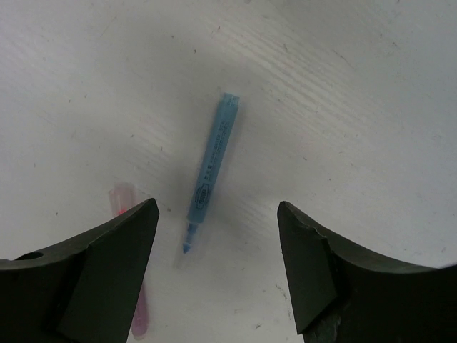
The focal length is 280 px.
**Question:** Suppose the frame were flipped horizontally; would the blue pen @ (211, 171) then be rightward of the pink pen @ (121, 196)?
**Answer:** no

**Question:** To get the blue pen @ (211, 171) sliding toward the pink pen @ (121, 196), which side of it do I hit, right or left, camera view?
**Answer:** right

